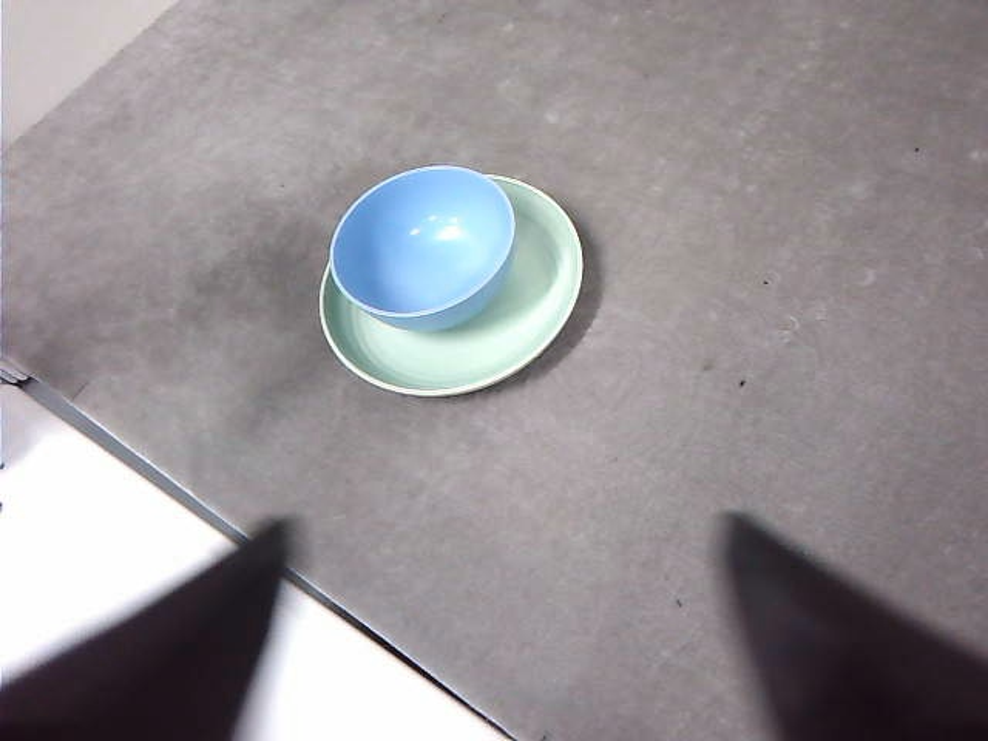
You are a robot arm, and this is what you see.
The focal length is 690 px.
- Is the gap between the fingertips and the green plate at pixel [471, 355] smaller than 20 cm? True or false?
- False
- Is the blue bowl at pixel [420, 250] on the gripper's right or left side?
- Left
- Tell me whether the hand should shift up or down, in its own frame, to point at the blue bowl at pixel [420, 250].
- Down
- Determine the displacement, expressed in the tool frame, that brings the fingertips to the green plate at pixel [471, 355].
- 2.5 cm left, 10.0 cm down, 36.4 cm forward
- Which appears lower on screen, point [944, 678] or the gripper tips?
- Point [944, 678]
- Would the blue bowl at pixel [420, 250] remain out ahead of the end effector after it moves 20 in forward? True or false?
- False
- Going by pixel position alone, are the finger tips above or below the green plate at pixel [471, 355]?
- Below
